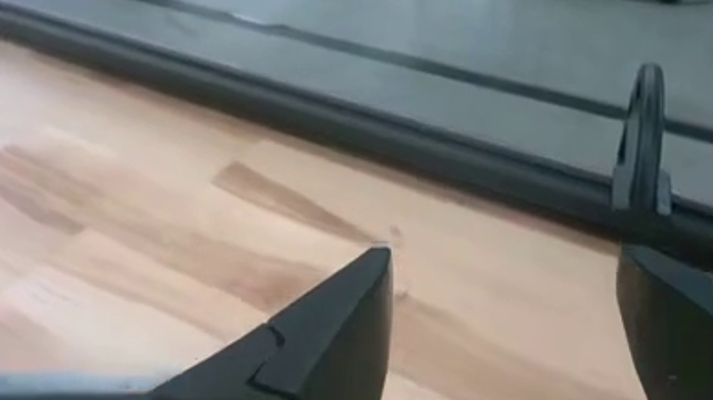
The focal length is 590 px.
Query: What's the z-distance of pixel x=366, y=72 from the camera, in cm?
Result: 203.8 cm
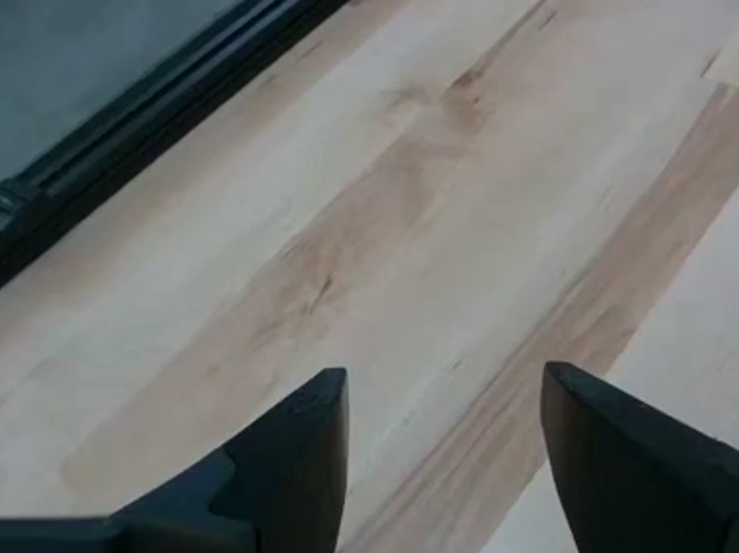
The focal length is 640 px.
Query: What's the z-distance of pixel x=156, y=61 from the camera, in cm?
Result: 188.7 cm
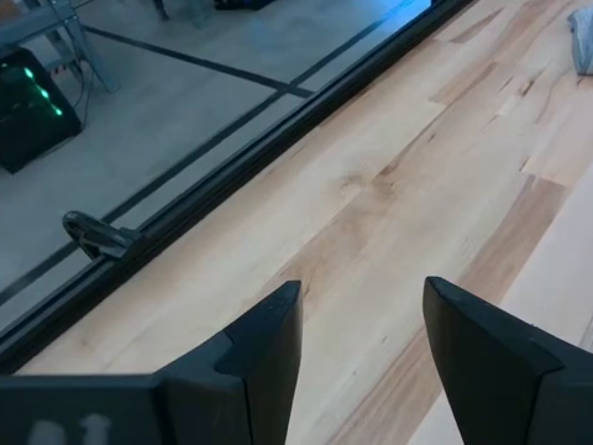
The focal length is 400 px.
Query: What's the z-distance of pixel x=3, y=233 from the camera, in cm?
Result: 190.9 cm
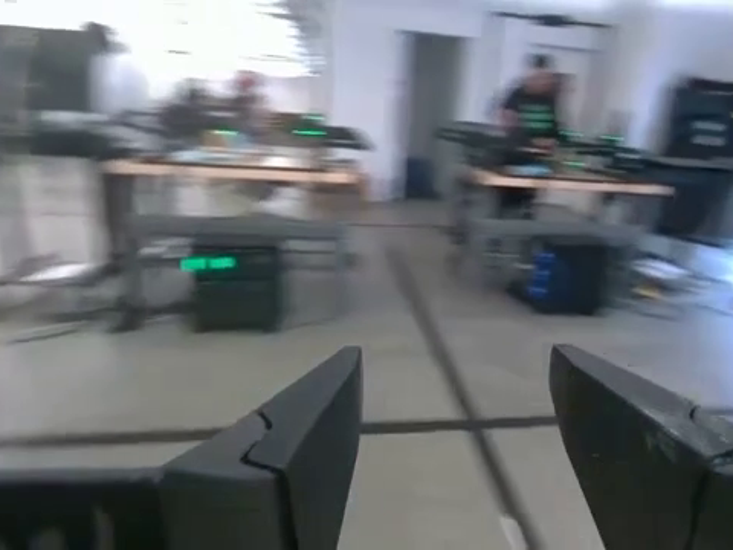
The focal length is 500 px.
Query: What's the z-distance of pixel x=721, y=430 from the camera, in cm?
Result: 6.2 cm
